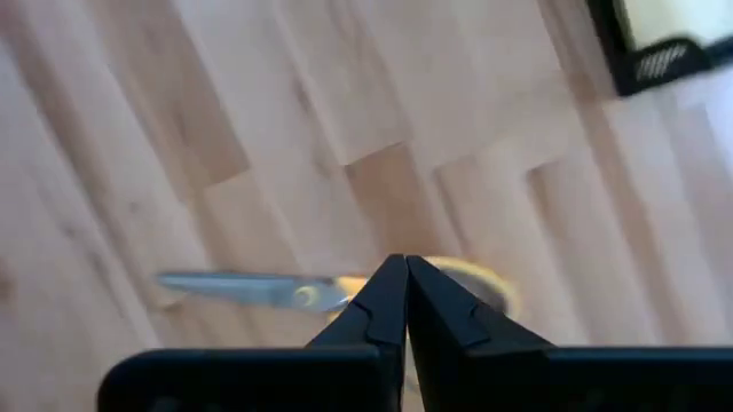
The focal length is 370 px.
remaining end effector advance to the scissors @ (263, 290): 7.7 cm.
the scissors @ (263, 290) left/right from fingers: Left by 7.1 cm.
Wrist image vertical direction from the gripper's centerline for the scissors @ (263, 290): Down.
